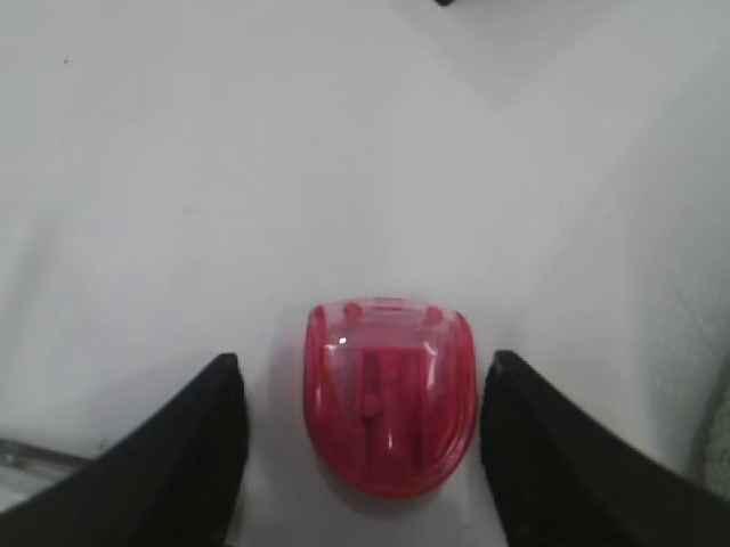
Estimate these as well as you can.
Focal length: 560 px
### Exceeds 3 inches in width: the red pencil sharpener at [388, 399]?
No

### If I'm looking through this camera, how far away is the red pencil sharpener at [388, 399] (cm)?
Approximately 12 centimetres.

